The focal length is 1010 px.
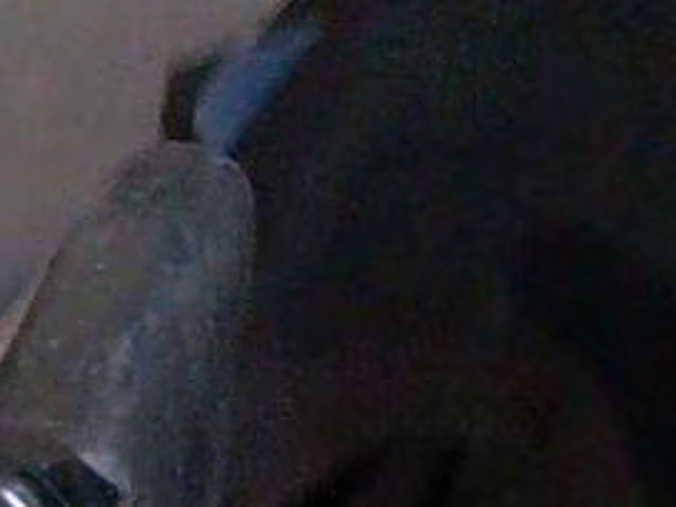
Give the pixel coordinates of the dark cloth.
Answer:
(627, 36)

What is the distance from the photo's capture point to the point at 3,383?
2.45 inches

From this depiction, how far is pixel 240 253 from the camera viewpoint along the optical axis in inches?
3.37

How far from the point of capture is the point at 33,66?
34.2cm

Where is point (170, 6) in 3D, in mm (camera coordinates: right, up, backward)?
(-60, 88, -359)

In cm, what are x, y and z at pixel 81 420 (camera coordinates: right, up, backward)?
(-1.5, -1.0, -6.0)

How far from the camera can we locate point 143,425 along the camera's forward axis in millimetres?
64

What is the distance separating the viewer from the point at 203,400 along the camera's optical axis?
0.072 meters

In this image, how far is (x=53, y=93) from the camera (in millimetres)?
335

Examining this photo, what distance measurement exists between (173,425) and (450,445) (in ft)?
0.253

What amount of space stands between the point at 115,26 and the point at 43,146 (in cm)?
5.7

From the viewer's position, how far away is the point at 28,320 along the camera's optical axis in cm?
6.7

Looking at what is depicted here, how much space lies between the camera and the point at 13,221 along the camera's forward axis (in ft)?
1.004
